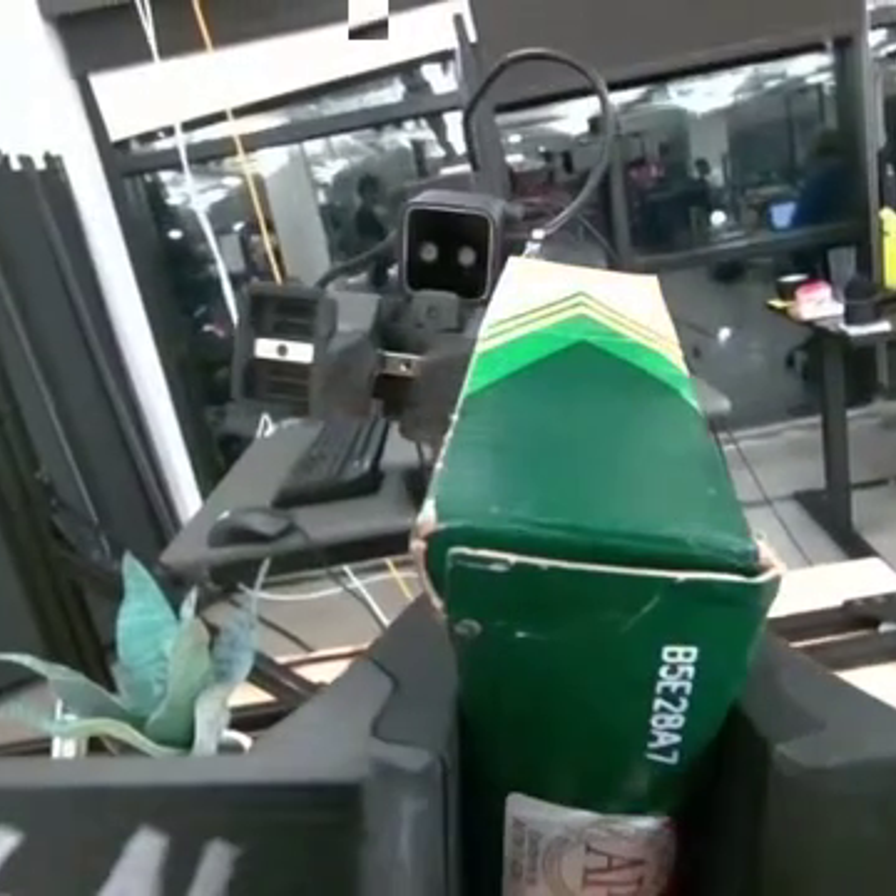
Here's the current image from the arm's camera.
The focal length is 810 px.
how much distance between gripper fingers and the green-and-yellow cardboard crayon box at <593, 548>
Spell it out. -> Two inches
